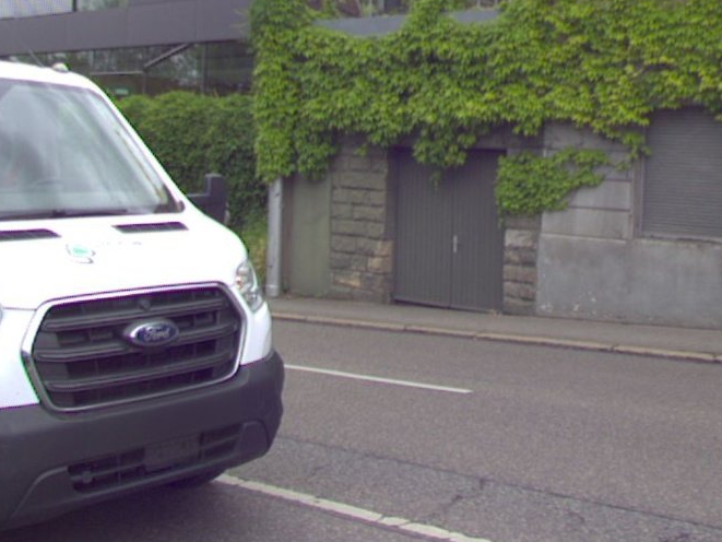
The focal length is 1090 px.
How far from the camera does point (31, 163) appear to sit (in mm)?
6272

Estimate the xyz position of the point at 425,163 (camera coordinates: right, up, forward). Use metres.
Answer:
(0.86, 1.37, 14.20)

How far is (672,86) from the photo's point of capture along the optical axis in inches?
463

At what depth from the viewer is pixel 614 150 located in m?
12.5

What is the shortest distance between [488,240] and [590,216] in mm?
1674

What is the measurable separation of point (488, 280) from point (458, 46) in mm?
2940

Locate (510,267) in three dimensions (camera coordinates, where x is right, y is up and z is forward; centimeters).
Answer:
(187, 6, 1351)

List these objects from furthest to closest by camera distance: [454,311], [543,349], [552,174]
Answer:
[454,311]
[552,174]
[543,349]

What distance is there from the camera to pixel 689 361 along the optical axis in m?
10.2

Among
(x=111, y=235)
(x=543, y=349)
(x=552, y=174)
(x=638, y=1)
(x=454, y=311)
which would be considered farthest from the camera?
(x=454, y=311)

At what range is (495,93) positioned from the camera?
1322cm

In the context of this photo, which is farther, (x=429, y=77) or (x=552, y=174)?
(x=429, y=77)

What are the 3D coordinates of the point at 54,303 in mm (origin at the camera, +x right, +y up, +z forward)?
(-1420, -139, 5137)

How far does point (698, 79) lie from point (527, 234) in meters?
2.80

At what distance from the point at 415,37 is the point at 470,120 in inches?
55.2

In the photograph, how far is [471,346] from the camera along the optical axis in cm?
1123

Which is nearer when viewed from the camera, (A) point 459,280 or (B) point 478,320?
(B) point 478,320

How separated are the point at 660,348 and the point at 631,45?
3.48 metres

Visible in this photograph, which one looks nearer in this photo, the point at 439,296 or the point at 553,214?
the point at 553,214

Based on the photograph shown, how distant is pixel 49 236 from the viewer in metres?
5.24

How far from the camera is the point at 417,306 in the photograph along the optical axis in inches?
586

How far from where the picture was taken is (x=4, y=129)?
6348 millimetres

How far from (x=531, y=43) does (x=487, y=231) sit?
2.49 meters
